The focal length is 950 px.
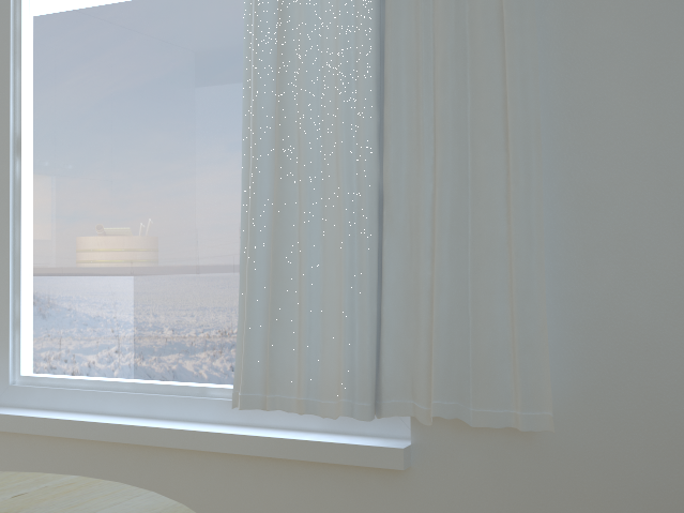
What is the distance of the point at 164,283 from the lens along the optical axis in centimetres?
261

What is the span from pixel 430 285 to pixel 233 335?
0.65 meters

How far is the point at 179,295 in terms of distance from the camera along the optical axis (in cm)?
259

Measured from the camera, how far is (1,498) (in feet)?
3.27

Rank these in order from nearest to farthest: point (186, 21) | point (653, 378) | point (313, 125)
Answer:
point (653, 378)
point (313, 125)
point (186, 21)

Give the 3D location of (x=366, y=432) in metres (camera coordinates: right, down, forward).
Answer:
(0.06, 0.43, 2.33)

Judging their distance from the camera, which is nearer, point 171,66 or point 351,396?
point 351,396

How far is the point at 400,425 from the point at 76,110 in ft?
4.32

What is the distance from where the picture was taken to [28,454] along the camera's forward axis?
8.84 ft

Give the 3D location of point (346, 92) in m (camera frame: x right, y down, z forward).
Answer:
(0.01, -0.38, 2.16)

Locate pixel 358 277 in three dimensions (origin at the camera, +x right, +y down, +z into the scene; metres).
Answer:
(0.04, 0.05, 2.15)

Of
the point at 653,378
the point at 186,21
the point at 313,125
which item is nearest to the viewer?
the point at 653,378

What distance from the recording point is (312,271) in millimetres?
2196

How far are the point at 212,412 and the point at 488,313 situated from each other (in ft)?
2.78

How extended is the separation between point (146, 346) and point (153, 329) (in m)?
0.05

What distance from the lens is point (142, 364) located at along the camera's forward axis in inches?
104

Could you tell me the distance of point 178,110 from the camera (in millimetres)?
2594

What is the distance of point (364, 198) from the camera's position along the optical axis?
214 cm

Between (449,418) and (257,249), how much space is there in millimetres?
610

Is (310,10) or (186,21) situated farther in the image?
(186,21)

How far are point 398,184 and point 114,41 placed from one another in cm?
106

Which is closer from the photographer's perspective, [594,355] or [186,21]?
[594,355]

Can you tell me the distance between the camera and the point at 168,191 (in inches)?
103
